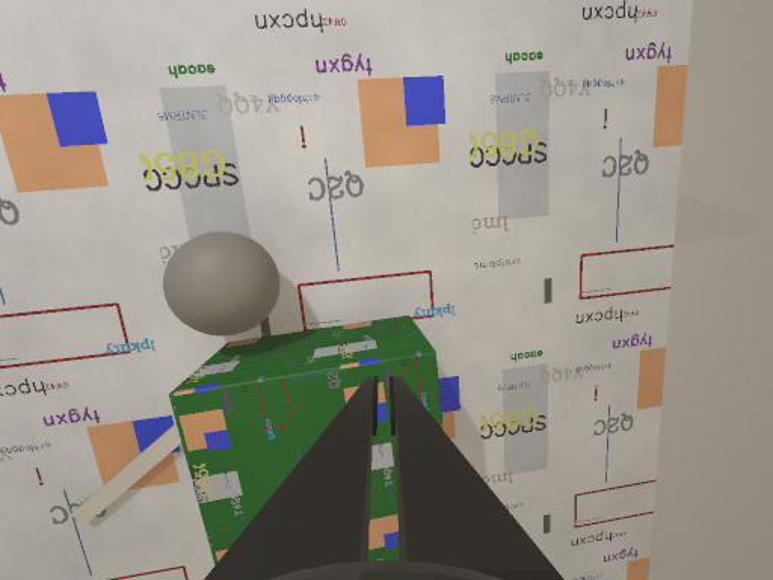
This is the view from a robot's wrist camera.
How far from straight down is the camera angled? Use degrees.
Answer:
12
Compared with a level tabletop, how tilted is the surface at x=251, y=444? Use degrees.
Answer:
0
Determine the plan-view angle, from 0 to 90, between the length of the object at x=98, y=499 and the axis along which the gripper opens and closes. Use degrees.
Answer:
40
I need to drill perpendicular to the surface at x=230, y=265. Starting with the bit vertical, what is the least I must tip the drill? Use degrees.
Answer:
37
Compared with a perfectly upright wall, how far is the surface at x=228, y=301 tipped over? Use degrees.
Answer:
66
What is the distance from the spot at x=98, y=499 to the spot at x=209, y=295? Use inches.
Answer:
7.4
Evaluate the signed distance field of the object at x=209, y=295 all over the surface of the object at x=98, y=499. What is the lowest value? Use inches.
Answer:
2.6
